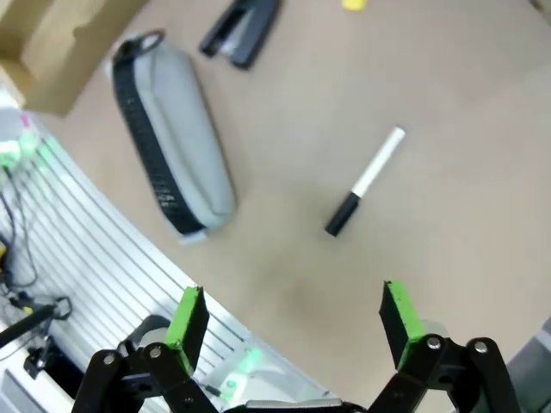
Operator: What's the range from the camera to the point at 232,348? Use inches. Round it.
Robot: 21 inches
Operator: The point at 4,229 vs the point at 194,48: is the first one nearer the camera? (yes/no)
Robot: no
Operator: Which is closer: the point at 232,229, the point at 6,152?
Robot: the point at 232,229
